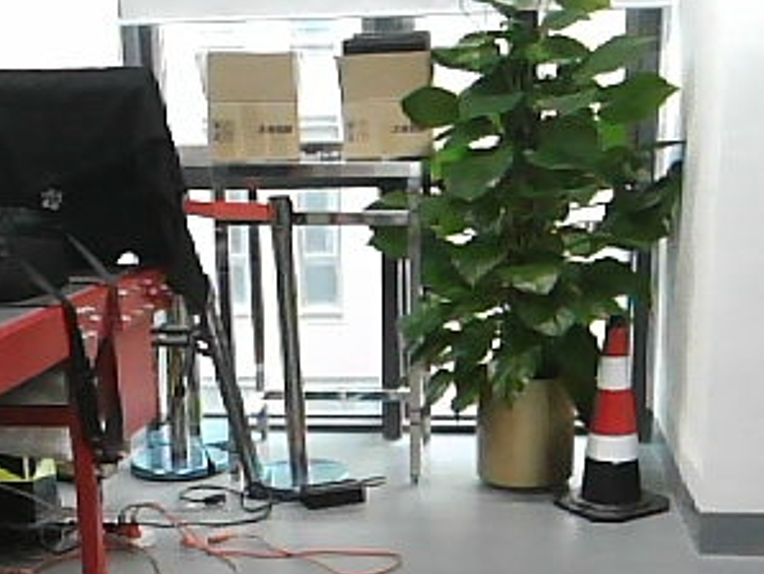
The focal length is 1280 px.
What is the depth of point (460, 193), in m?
3.016
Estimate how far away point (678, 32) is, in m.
3.306
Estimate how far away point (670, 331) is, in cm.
331.4
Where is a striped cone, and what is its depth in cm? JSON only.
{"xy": [608, 498], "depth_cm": 318.0}
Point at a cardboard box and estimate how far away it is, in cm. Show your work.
Location: (249, 83)
Endpoints: (252, 55), (252, 160)
Size in the image = 160 - 55 = 105 px
Real size ≈ 25.8 cm
Depth = focal length · real size / size in the image = 1280 · 25.8 / 105 = 314.5 cm
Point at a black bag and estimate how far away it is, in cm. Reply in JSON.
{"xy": [16, 254], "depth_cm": 227.6}
